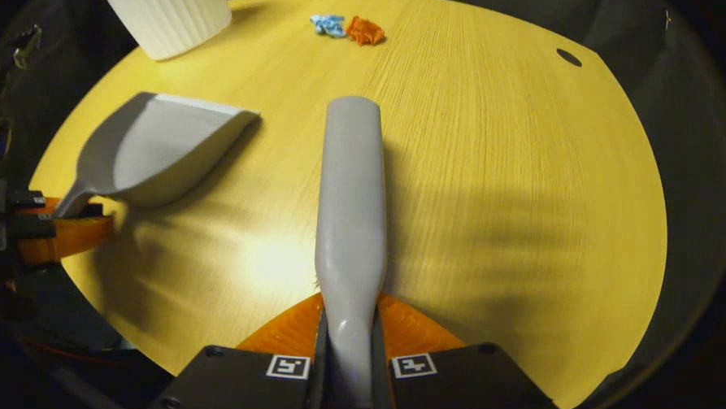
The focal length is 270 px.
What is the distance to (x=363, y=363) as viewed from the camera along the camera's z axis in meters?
0.091

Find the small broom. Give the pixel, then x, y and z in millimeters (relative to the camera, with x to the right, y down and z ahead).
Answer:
(351, 212), at (-5, 4, 118)

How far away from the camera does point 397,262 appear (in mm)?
172

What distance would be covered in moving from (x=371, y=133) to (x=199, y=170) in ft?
0.505

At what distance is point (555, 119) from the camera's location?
21.7 cm

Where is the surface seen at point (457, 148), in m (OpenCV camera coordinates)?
(0.080, -0.052, 0.205)

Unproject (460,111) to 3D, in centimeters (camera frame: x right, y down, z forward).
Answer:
(9.3, -9.7, 22.0)

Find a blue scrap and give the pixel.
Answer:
(328, 24)

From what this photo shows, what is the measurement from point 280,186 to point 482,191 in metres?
0.158

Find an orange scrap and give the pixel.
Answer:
[364, 32]

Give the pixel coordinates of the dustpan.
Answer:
[154, 148]

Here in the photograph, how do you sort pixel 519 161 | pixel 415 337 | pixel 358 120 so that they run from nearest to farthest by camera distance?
1. pixel 415 337
2. pixel 358 120
3. pixel 519 161

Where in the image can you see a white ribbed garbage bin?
(170, 2)

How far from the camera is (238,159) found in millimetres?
207

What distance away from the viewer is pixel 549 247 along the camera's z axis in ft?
0.557

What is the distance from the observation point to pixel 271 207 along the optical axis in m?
0.190

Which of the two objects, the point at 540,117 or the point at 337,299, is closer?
the point at 337,299

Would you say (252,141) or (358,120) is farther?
(252,141)

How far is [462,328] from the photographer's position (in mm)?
152

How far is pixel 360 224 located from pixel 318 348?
0.064 meters

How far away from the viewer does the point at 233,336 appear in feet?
0.503

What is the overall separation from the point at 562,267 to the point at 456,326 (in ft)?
0.347
